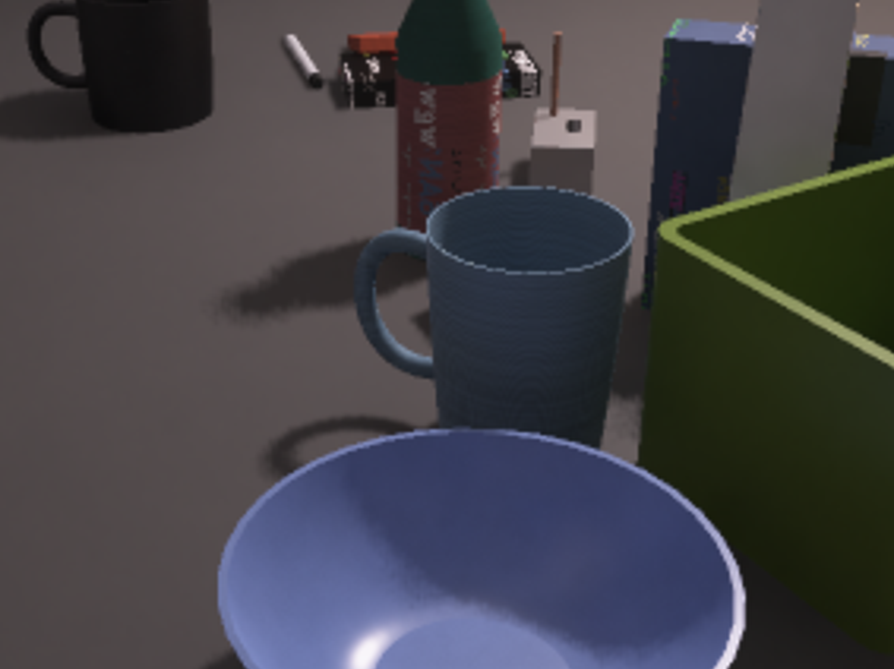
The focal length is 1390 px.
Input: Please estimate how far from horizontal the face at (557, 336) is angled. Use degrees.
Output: 87
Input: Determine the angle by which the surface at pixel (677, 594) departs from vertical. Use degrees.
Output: 32
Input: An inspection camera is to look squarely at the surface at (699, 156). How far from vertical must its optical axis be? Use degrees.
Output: 90
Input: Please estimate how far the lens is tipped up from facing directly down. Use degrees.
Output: 60
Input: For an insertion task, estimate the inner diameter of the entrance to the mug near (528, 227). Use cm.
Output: 8
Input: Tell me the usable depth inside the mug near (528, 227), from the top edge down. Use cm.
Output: 10
